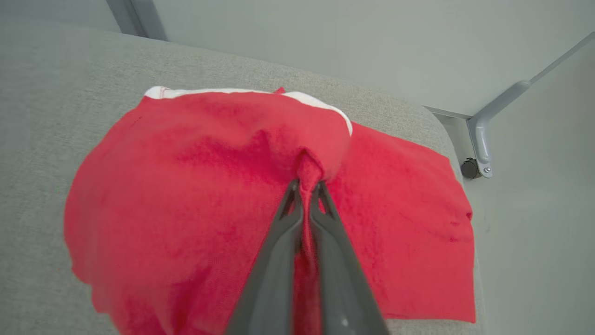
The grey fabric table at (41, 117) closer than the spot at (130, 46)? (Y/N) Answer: Y
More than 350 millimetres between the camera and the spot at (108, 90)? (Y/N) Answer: N
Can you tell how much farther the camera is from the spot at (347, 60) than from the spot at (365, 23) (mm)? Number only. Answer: 89
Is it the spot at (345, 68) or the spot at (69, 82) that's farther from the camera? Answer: spot at (345, 68)
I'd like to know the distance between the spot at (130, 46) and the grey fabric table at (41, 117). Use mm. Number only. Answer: 112
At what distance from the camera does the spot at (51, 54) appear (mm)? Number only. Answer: 216
